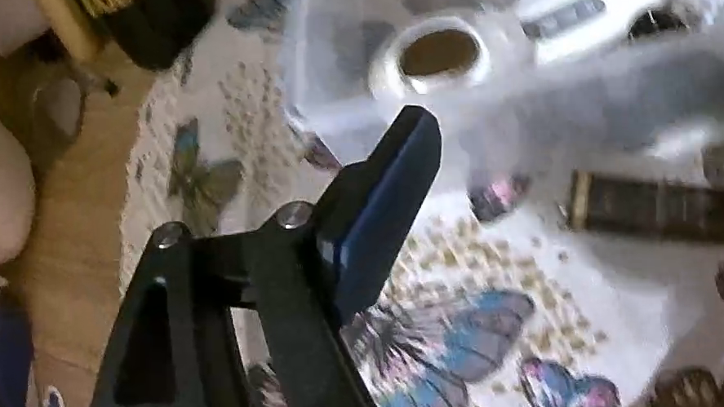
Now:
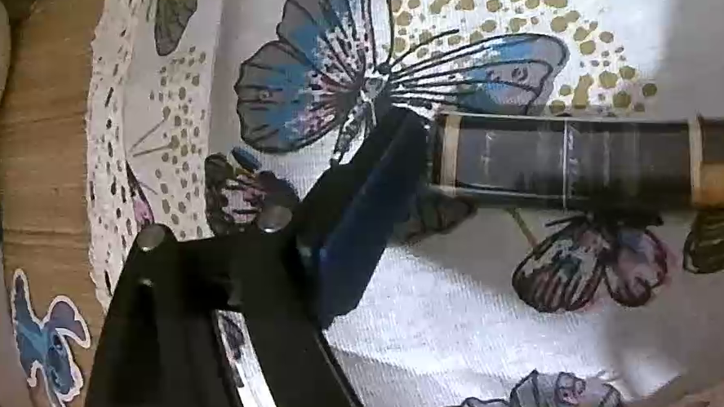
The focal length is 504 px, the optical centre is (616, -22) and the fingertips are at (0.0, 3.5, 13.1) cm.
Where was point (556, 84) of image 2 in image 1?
[524, 331]
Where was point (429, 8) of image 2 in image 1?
[420, 264]
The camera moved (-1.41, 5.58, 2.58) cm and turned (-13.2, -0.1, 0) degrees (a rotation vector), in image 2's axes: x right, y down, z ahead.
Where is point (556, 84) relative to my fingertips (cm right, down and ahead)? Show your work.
In image 1: (524, 331)
Lens distortion: too large to triangulate
Depth by eye: about 13.3 cm
Right of the camera = (x - centre x) * depth / focal length = (556 - 616) * 13.3 / 504 = -1.6 cm
Down from the camera = (y - centre y) * depth / focal length = (84 - (-22)) * 13.3 / 504 = 2.8 cm
Offset = (right, down, depth) - fingertips = (-1.6, 2.8, 13.3) - (0.0, 3.5, 13.1) = (-1.6, -0.7, 0.2) cm
Between the fingers? yes
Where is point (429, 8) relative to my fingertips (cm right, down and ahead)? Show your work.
In image 1: (420, 264)
Lens distortion: too large to triangulate
Depth by eye: about 14.0 cm
Right of the camera: about -5.5 cm
Down from the camera: about 0.9 cm
Offset = (right, down, depth) - fingertips = (-5.5, 0.9, 14.0) - (0.0, 3.5, 13.1) = (-5.5, -2.6, 0.9) cm
Between the fingers? no
